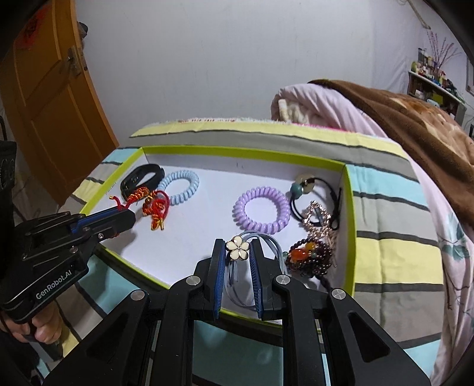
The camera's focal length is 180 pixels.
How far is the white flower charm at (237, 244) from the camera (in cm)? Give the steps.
Actual span ~ 1.6 cm
Endpoints: (237, 235), (238, 259)
Apparent span = sqrt((238 - 237)**2 + (259 - 235)**2) = 24 px
Distance = focal length * actual span / apparent span = 180 * 1.6 / 24 = 12.0 cm
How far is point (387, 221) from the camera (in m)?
0.134
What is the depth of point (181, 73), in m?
0.898
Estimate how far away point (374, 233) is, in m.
0.132
